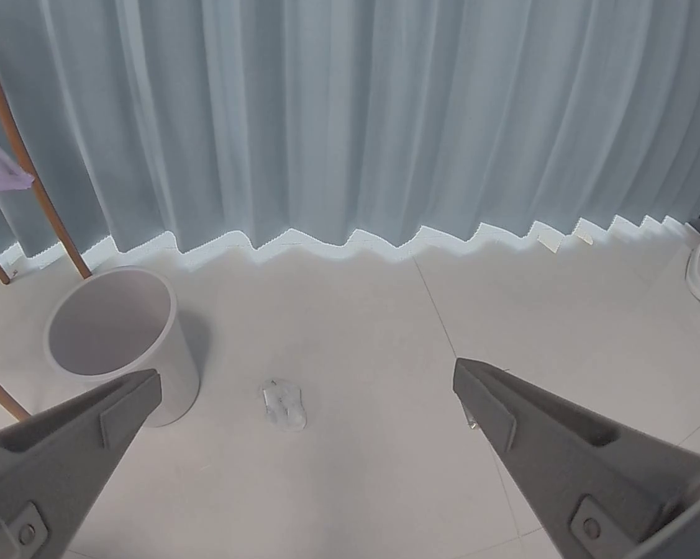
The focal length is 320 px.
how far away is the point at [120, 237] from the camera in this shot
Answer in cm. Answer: ~76.5 centimeters.
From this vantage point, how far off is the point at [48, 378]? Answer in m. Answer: ~0.536 meters.
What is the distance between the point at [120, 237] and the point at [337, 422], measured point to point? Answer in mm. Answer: ~748 millimeters.
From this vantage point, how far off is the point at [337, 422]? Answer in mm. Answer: ~590 millimeters.
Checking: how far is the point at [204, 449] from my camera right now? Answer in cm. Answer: ~52.4 centimeters.
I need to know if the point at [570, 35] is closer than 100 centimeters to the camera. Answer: Yes.
